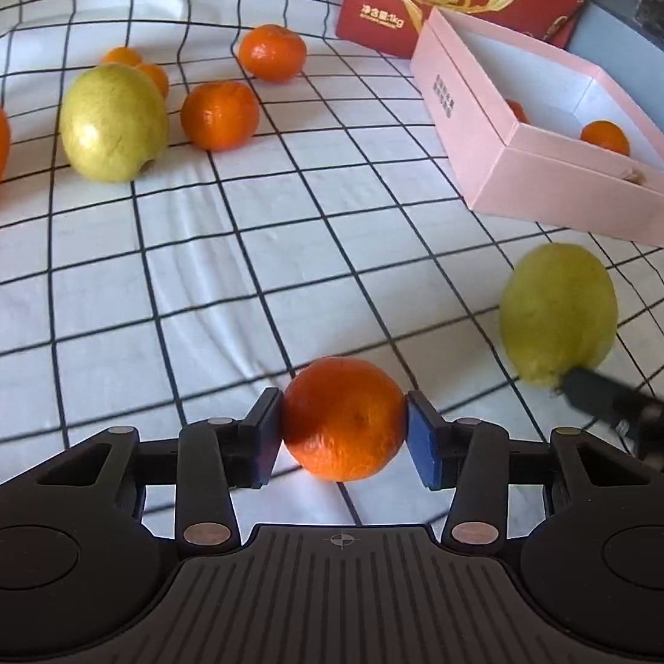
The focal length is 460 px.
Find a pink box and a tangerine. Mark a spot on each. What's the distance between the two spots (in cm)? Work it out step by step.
Pink box: pixel (533, 172), depth ~ 24.5 cm
Tangerine: pixel (344, 410), depth ~ 12.9 cm
Gap across the image ~ 15.4 cm
Depth gap = 24.5 - 12.9 = 11.6 cm
Straight-line distance = sqrt(gap across the image**2 + depth gap**2) = sqrt(15.4**2 + 11.6**2) = 19.3 cm
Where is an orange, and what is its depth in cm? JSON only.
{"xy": [270, 51], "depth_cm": 28.8}
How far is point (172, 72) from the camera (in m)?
0.30
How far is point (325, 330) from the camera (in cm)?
19.8
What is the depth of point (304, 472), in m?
0.16
